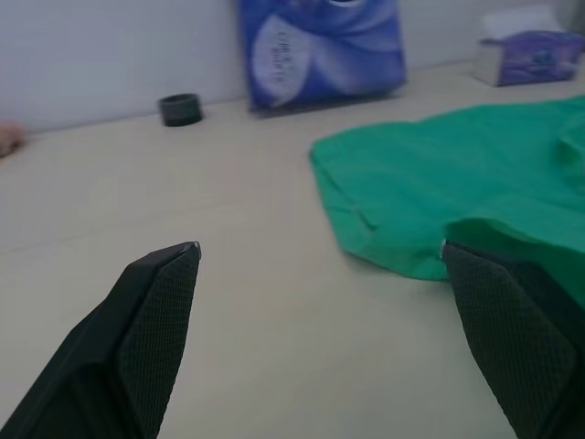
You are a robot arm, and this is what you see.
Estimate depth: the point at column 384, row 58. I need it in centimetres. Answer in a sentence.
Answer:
From where the picture was taken, the point at column 384, row 58 is about 54.1 cm away.
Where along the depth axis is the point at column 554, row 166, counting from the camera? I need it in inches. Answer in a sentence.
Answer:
From the lens, the point at column 554, row 166 is about 11.4 in away.
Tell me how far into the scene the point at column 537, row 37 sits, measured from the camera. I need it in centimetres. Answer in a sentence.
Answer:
Seen from the camera, the point at column 537, row 37 lies at a depth of 56.0 cm.
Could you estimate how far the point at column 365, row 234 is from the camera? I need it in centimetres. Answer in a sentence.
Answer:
Measured from the camera, the point at column 365, row 234 is 24.3 cm away.
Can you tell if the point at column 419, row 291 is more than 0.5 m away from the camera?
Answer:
no
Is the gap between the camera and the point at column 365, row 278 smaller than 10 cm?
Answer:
no
